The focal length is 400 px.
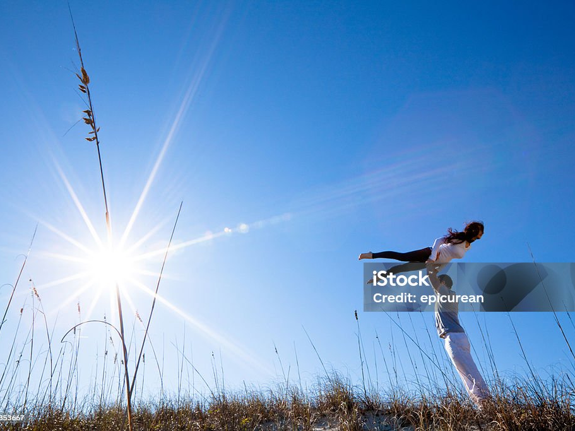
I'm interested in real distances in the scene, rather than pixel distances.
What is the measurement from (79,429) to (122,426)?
356cm

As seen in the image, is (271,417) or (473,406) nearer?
(473,406)

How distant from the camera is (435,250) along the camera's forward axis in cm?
406

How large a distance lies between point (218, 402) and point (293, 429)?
5.58 feet

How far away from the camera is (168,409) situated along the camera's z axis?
17.0 ft

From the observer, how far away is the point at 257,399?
5.05 meters

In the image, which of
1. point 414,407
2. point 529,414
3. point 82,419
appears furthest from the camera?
point 82,419

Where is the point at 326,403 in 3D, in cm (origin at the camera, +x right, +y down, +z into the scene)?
(43, 209, 443)

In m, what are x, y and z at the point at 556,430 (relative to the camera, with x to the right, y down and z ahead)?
(2.13, 1.70, 3.09)

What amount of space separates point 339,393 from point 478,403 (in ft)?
5.08

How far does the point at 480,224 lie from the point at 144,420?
173 inches

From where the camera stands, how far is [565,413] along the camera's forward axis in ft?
10.6

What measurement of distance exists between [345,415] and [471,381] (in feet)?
3.99

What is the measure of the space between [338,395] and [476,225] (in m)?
2.36

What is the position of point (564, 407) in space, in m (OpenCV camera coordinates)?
(2.33, 1.62, 3.28)

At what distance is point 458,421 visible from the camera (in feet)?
10.9

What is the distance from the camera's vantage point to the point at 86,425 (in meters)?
4.50

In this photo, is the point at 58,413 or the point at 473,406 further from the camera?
the point at 58,413

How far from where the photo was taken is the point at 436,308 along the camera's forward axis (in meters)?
3.96

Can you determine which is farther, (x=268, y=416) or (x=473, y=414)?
(x=268, y=416)

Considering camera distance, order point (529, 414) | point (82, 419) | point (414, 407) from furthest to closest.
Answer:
point (82, 419) → point (414, 407) → point (529, 414)

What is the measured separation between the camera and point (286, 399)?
4.76 metres

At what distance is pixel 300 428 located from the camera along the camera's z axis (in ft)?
13.3
